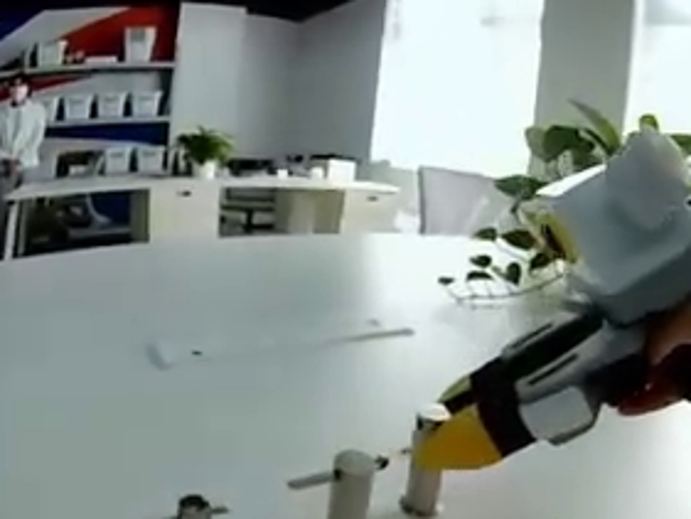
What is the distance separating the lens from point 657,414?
0.456m

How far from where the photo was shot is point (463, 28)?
3709 millimetres

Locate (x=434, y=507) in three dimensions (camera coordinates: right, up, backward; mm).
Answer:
(54, -143, -278)

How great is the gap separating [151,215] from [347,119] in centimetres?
266.1

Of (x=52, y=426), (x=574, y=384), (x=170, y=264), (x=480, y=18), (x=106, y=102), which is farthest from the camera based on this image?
(x=106, y=102)

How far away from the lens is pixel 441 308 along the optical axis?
72.0 centimetres

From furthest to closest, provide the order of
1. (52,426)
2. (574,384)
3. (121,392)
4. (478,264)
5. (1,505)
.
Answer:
(478,264)
(121,392)
(52,426)
(1,505)
(574,384)

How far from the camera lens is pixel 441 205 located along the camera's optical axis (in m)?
1.781

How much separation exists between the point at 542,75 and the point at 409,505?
3146 millimetres

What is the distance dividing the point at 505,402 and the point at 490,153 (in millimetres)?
3518

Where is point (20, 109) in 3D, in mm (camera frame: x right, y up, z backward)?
(-2572, 1418, -3597)

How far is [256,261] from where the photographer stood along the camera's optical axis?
2.961 feet

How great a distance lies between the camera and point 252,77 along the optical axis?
5489 mm

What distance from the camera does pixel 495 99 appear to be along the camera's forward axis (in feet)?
11.393

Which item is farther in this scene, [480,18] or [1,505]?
[480,18]

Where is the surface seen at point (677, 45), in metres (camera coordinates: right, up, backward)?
(1.753, 1.297, -2.256)

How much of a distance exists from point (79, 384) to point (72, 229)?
435.5cm

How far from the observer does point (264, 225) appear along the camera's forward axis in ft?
14.465

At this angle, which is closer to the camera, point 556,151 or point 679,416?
point 679,416

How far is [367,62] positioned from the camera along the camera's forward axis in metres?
4.695

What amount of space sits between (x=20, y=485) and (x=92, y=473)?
0.050 metres

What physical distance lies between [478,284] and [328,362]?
0.482 metres
